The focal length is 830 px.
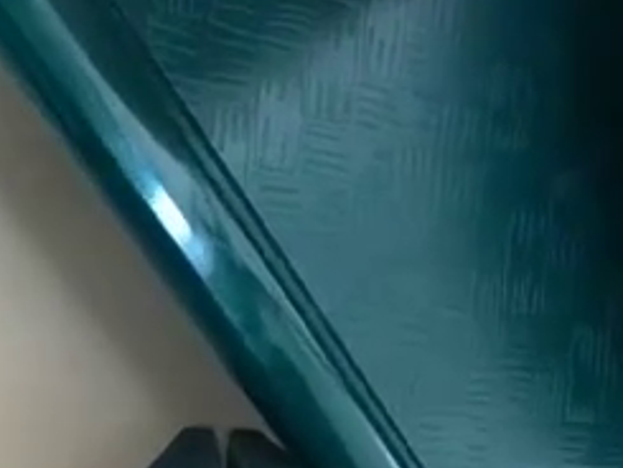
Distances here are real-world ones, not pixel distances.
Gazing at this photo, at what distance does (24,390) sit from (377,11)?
7.4 centimetres

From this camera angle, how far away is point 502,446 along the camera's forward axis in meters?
0.14

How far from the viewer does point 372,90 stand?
0.13 m

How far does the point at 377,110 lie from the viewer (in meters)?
0.13

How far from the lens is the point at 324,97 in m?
0.12

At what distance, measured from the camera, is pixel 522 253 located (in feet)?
0.46

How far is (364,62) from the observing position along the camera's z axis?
126mm

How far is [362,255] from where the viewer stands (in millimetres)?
126

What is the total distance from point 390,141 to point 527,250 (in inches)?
1.18

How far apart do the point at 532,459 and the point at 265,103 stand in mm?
72

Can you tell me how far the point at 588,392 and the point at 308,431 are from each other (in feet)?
0.21

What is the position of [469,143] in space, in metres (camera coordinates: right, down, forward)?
(0.023, -0.013, 0.135)

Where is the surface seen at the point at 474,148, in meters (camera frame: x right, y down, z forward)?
(0.024, -0.013, 0.135)

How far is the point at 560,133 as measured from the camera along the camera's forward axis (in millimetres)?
142

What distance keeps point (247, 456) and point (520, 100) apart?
7.5 cm

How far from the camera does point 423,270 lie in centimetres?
13.1

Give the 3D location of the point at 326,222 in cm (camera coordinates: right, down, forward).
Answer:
(0.2, -0.2, 12.3)

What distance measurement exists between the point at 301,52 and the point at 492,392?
6.1 cm
